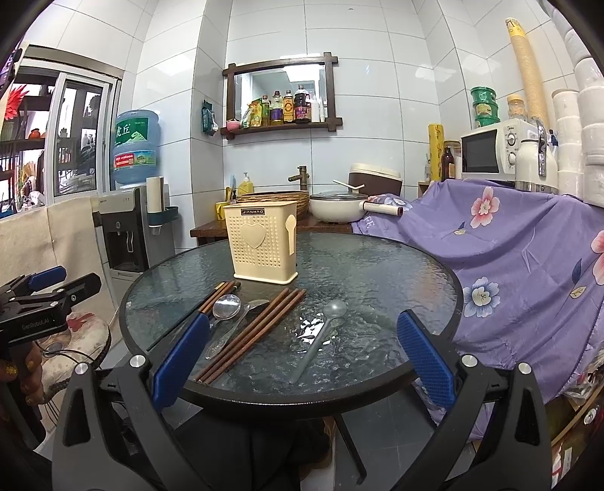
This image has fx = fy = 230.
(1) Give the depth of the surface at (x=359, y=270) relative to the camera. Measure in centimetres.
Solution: Around 51.2 cm.
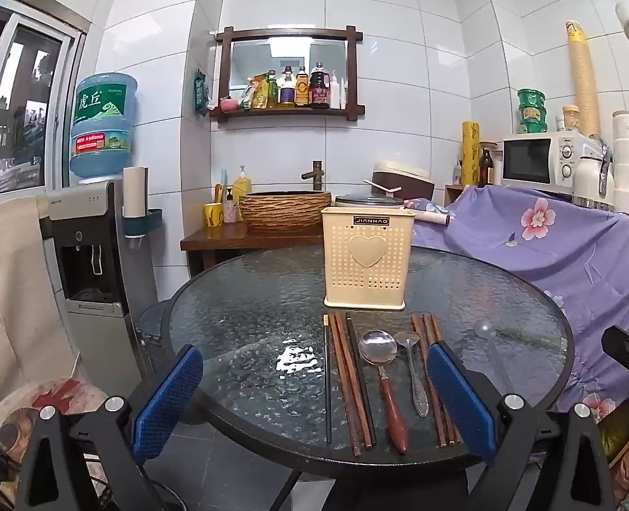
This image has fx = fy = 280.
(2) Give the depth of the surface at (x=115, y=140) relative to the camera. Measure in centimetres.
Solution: Around 73.5 cm.
